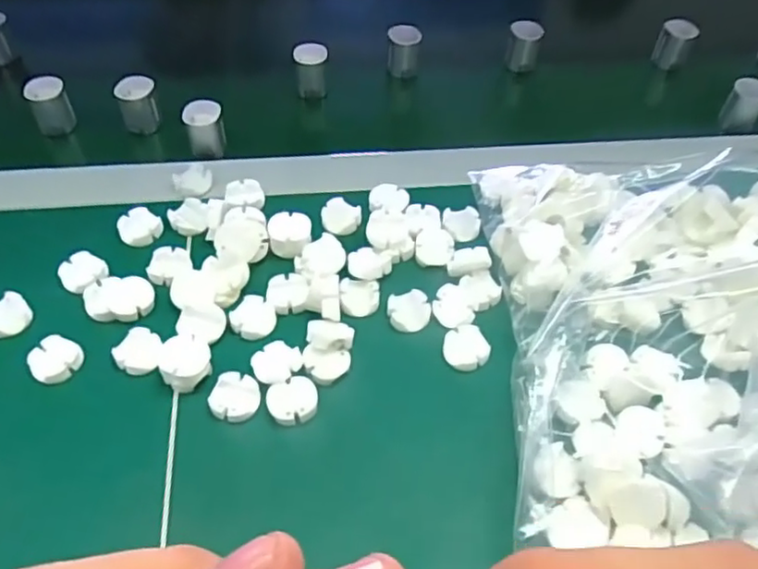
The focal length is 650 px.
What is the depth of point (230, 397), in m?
0.363
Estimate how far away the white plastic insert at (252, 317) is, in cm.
40.0
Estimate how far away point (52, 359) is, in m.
0.372
